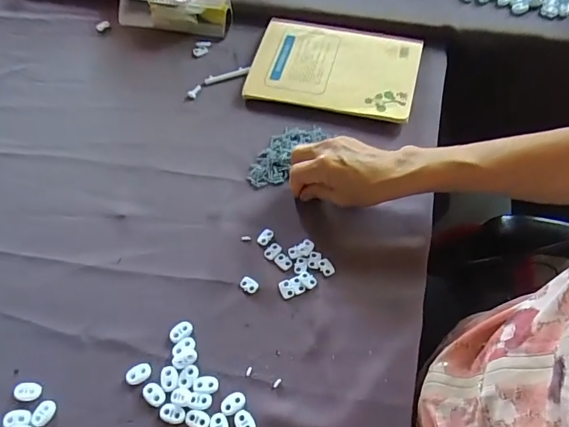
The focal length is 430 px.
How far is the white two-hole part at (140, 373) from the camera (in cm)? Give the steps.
Edge pixels: (126, 382), (150, 366)
True span ≈ 2.7 cm
Span in the image = √((150 - 126)² + (382 - 366)²) = 29 px
Depth = focal length · true span / span in the image = 430 · 2.7 / 29 = 40.0 cm
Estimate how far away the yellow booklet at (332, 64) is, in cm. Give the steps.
Edge pixels: (254, 56), (416, 82)
True span ≈ 20.8 cm
Span in the image = √((416 - 254)² + (82 - 56)²) = 164 px
Depth = focal length · true span / span in the image = 430 · 20.8 / 164 = 54.5 cm
